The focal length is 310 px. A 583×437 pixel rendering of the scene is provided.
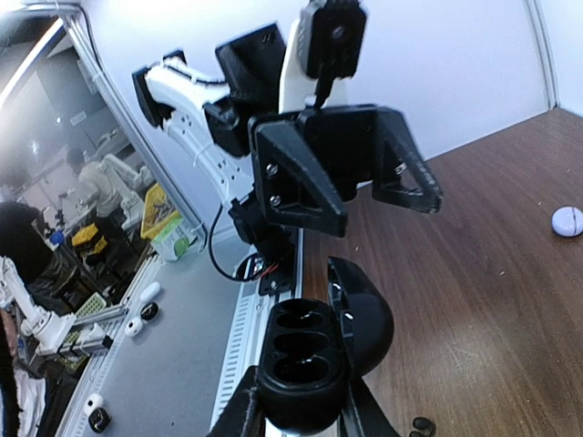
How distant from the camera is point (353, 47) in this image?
167mm

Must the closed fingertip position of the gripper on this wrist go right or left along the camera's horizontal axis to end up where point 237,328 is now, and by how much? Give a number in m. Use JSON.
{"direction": "left", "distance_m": 0.099}

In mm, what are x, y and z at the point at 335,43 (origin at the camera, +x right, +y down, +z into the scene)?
(23, -102, 161)

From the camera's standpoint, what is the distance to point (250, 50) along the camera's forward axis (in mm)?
241

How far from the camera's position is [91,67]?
57.3 cm

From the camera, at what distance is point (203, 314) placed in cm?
55.6

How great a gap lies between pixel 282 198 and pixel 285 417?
0.471 feet

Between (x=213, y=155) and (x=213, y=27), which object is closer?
(x=213, y=155)

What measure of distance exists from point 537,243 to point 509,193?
12.9cm

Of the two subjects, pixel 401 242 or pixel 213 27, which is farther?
pixel 213 27

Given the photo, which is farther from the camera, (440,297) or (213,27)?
(213,27)

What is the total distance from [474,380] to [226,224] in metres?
0.684

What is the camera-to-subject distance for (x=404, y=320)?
14.08 inches

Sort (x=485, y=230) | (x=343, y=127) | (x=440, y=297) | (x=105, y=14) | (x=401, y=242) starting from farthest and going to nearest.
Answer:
(x=105, y=14), (x=401, y=242), (x=485, y=230), (x=440, y=297), (x=343, y=127)

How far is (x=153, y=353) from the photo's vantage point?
519 millimetres

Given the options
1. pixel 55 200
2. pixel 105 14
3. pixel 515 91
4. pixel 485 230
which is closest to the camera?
pixel 485 230

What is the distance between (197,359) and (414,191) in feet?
1.465

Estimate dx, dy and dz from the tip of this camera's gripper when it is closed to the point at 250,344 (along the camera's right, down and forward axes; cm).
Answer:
(-7.0, 14.1, 34.9)

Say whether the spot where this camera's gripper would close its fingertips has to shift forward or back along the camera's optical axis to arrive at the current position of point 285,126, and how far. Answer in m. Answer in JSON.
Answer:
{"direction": "forward", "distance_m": 0.087}

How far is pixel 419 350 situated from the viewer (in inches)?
12.35

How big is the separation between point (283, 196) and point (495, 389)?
0.913 feet

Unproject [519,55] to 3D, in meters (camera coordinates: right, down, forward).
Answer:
(0.542, -0.391, 0.540)

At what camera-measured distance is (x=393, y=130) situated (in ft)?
0.611

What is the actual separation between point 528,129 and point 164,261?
101.9 cm

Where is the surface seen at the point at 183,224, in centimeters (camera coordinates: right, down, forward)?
(-31.8, 2.2, 83.7)

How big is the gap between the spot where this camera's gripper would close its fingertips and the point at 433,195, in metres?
0.118

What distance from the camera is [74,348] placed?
0.632m
